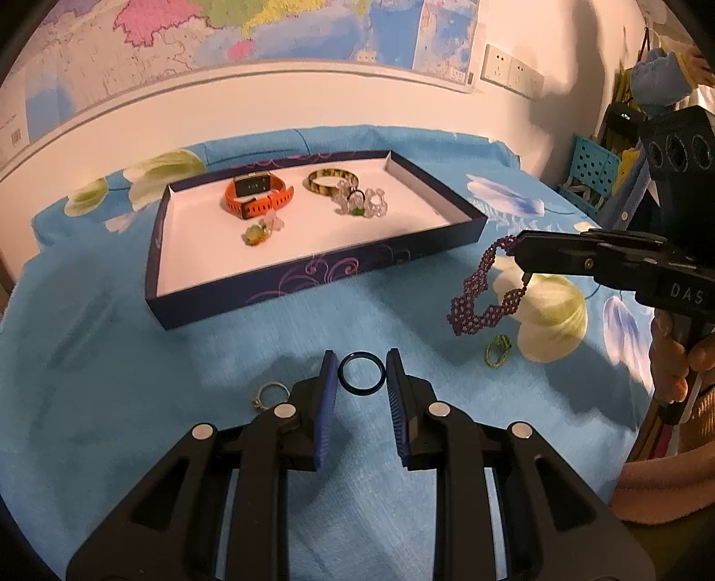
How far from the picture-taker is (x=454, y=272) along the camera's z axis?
228 mm

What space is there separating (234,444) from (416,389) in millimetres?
63

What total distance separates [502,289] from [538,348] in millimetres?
63

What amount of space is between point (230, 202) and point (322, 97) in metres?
0.23

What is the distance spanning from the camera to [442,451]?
0.210ft

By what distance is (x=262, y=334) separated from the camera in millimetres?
165

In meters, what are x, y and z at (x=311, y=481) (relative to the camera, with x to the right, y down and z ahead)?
(-0.023, 0.094, 0.108)

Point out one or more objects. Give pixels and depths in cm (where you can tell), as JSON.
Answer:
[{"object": "black ring", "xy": [361, 373]}, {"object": "tray", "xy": [312, 277], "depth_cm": 19.0}, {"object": "purple beaded bracelet", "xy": [484, 294]}, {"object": "silver ring", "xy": [267, 395]}]

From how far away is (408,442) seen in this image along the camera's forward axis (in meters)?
0.07

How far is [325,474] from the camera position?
0.366 feet

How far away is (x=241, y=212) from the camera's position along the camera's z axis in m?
0.24

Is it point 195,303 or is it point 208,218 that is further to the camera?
point 208,218

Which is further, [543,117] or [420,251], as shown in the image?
[543,117]

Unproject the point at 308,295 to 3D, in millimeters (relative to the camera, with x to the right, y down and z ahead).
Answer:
(-36, 5, 192)

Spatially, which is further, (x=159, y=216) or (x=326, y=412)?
(x=159, y=216)

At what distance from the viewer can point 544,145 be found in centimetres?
62.5

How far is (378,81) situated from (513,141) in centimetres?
43.7

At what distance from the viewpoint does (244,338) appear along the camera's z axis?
161mm
